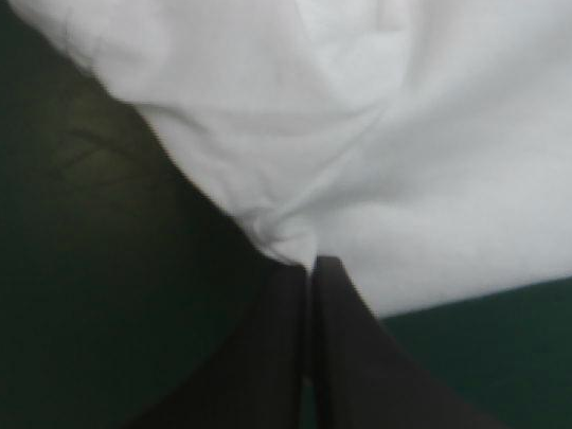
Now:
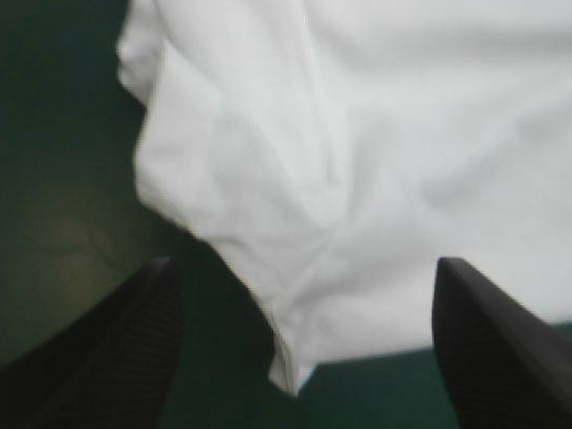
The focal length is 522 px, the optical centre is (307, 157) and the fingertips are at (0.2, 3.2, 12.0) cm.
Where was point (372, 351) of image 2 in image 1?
[442, 295]
